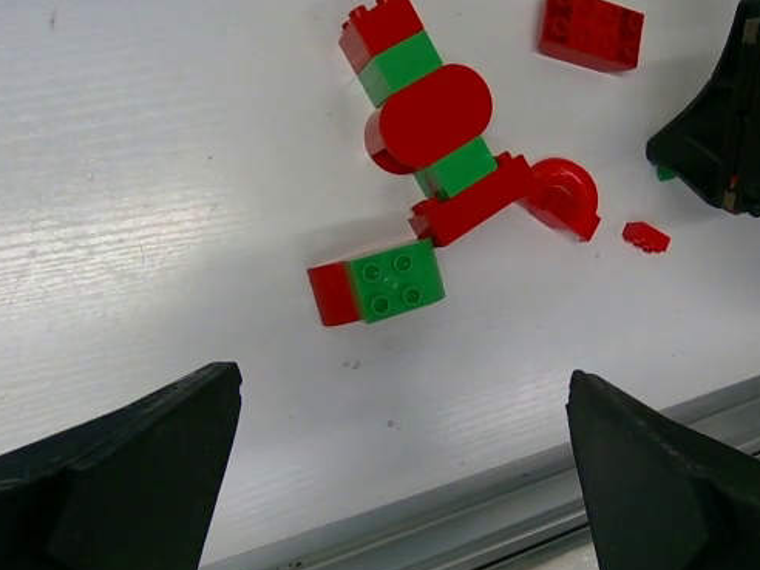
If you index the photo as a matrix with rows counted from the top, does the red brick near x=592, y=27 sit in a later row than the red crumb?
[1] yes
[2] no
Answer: [2]
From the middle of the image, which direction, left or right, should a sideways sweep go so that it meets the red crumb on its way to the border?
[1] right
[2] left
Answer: [1]
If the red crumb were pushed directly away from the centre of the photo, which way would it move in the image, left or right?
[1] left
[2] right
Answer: [2]
